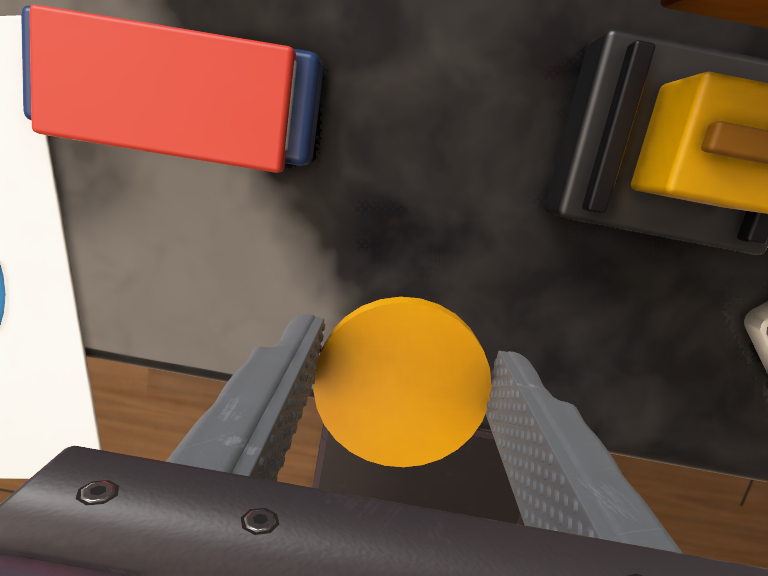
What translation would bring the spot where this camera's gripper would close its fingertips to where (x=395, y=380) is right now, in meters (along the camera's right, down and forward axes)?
(-0.004, 0.005, -0.005)

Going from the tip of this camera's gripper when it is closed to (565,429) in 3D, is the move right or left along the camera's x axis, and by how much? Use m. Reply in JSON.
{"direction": "right", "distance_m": 0.038}

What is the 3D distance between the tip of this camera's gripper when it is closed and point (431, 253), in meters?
0.118

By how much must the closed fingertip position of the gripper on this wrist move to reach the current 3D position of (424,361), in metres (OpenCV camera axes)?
(0.006, -0.002, -0.007)

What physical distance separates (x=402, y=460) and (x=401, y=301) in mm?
61

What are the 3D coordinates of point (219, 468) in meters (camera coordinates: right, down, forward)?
(-0.029, 0.032, 0.088)

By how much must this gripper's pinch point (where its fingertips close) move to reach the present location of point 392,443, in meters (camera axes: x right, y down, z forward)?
(-0.005, 0.030, 0.001)

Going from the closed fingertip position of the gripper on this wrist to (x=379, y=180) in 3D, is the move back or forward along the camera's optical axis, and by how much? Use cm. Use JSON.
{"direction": "forward", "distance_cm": 9.7}

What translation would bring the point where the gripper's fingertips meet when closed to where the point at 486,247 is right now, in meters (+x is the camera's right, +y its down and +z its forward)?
(0.051, -0.051, 0.105)

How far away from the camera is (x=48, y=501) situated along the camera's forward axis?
6.0 cm

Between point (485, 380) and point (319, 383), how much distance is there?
0.195ft

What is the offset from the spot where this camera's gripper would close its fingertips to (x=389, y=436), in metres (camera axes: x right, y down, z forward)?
(-0.006, 0.027, 0.000)

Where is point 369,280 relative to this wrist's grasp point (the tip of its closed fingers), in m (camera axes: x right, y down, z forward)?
(-0.017, -0.032, 0.111)

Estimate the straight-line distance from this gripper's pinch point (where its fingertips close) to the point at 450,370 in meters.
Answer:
0.017

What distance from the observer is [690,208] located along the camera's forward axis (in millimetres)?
250

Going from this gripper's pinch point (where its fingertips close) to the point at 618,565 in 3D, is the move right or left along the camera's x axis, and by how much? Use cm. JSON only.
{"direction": "right", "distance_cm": 2.4}

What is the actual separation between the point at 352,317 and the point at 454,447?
6.2 cm

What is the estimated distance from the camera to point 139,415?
3.780 ft

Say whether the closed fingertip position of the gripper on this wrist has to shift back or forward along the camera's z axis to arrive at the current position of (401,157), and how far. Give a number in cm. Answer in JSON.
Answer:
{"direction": "forward", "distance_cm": 9.4}

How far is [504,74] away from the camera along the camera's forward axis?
0.265m
